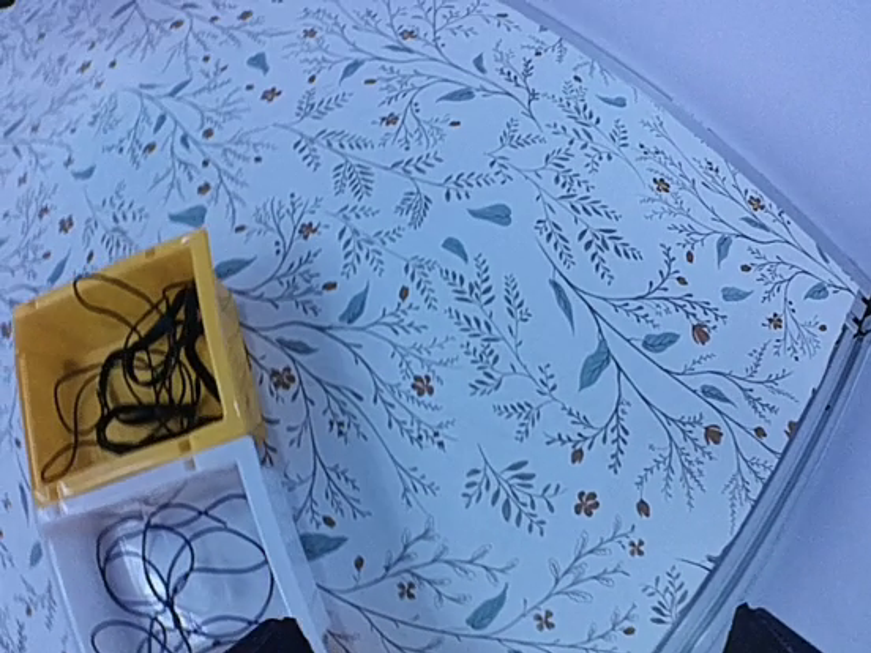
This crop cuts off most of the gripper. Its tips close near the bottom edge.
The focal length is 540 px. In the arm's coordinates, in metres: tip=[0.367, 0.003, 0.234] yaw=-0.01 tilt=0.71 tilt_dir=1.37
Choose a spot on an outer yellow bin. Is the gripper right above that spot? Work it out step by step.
Outer yellow bin: at (60, 338)
Spot straight below the gripper: (451, 556)
Offset right in the picture ≈ -0.260 m
Offset up in the picture ≈ 0.120 m
Picture right, in the arm's axes = (cos(yaw), sin(yaw)) = (cos(-0.01), sin(-0.01)) = (1.000, -0.010)
Picture up, in the arm's axes = (-sin(yaw), cos(yaw)) = (0.010, 1.000)
Move = offset right × picture right + offset up × picture up = -0.260 × (1.000, -0.010) + 0.120 × (0.010, 1.000) = (-0.259, 0.123) m
Goal = tip + move = (0.367, 0.003) + (-0.259, 0.123) = (0.108, 0.126) m
Length of the move = √((-0.259)² + 0.123²) = 0.287 m
Lined up (within 0.02 m)? 0.287 ≥ 0.02, so no
